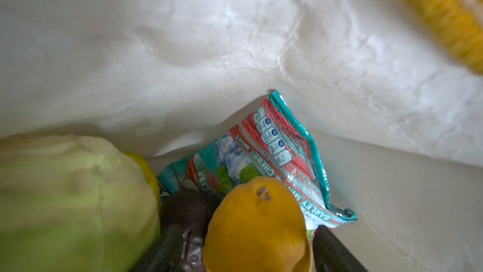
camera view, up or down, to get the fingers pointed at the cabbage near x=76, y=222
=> up
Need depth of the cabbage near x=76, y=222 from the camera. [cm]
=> 6.5 cm
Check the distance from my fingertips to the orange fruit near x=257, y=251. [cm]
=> 1.1 cm
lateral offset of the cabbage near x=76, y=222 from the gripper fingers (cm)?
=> left by 6.1 cm
